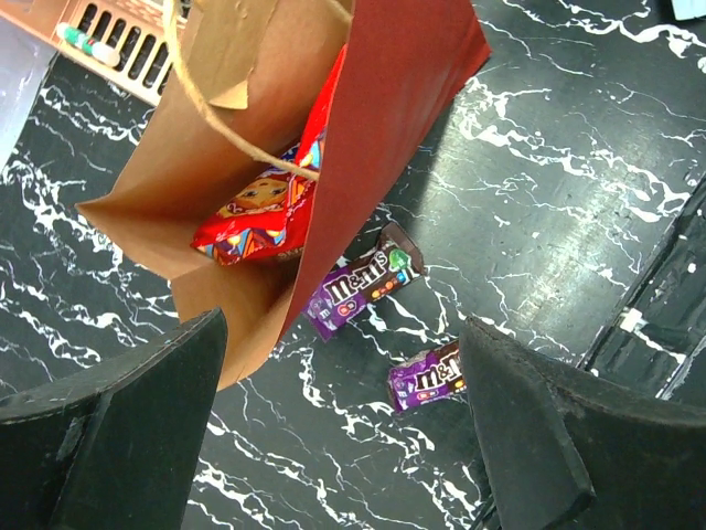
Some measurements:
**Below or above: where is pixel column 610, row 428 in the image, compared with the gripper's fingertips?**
below

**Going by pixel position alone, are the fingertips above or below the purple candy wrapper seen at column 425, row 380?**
above

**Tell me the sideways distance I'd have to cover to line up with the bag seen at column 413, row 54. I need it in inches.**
right by 1.6

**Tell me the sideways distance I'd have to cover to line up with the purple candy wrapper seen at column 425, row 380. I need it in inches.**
right by 3.1

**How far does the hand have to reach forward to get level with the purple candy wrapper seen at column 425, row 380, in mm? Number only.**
106

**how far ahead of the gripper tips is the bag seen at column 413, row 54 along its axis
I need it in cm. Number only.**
18.6

